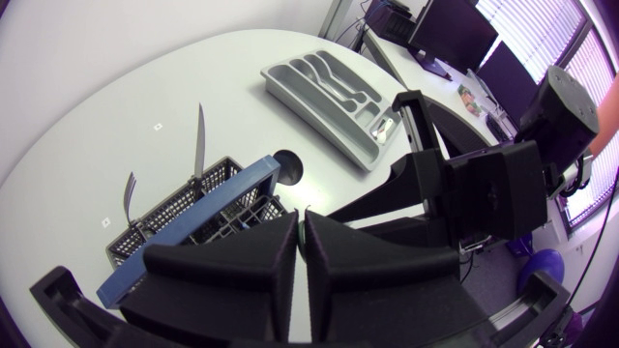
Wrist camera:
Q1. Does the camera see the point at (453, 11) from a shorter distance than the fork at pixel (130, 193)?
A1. No

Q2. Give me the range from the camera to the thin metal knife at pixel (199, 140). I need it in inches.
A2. 8.8 in

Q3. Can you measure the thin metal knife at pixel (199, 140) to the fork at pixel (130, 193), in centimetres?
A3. 10.1 cm

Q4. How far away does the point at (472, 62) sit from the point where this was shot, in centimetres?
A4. 104.5 cm

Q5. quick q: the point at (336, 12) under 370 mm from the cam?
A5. No

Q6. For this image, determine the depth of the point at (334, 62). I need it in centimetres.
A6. 66.4 cm

